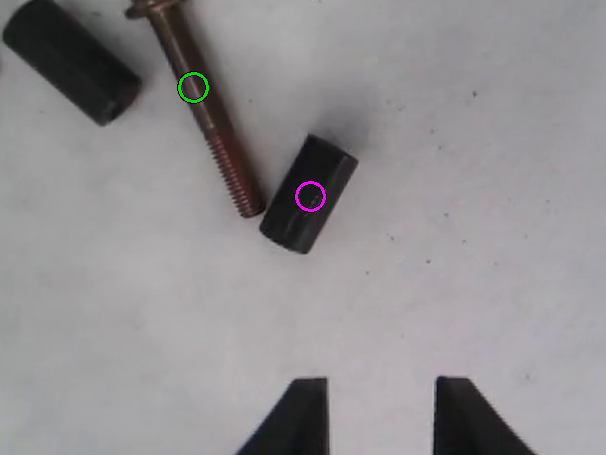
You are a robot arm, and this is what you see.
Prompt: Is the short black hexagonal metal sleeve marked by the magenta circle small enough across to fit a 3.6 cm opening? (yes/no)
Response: Yes.

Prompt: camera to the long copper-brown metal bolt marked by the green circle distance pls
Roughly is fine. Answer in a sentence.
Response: The z-distance from the camera to the long copper-brown metal bolt marked by the green circle is 19 cm.

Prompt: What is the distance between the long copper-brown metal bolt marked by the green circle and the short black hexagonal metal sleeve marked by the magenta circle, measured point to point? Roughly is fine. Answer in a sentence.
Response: The long copper-brown metal bolt marked by the green circle and the short black hexagonal metal sleeve marked by the magenta circle sit about 5 cm from each other.

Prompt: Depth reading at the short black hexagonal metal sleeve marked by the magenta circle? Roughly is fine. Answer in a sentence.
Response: The scene depth at the short black hexagonal metal sleeve marked by the magenta circle is 20 cm.

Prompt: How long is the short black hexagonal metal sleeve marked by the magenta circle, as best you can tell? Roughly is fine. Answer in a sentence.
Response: From one end to the other, the short black hexagonal metal sleeve marked by the magenta circle is roughly 3 cm.

